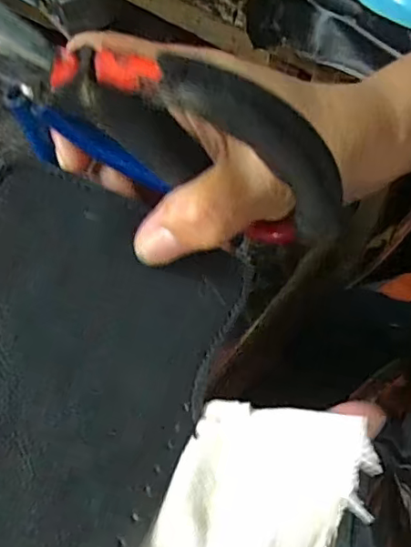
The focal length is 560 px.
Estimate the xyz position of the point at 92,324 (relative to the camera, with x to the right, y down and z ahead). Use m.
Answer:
(-0.036, 0.017, 0.182)

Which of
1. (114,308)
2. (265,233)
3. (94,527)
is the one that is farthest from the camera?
(265,233)

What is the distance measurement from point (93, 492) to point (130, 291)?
6.3 centimetres

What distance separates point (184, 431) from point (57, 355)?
46 mm

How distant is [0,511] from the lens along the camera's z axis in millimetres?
150

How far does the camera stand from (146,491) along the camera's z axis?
0.541 ft

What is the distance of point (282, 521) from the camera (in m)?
0.156

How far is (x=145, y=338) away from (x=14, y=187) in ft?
0.215

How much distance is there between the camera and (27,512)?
152 millimetres

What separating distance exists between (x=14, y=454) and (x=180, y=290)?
73 mm

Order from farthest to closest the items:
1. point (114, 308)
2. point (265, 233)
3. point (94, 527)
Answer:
point (265, 233) > point (114, 308) > point (94, 527)

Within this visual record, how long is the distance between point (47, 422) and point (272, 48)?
22.32 inches

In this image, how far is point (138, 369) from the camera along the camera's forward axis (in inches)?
7.17

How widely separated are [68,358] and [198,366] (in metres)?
0.042

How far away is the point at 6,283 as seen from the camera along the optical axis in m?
0.176

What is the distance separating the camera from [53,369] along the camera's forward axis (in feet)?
0.568

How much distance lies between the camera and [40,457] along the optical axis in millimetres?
161

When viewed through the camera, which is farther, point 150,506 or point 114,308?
point 114,308

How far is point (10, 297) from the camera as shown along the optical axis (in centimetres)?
17.5

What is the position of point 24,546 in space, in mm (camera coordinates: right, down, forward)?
(-47, 71, 147)

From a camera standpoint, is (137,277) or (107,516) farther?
(137,277)

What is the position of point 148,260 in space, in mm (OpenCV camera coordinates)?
(-19, -4, 190)

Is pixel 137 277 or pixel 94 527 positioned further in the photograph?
pixel 137 277
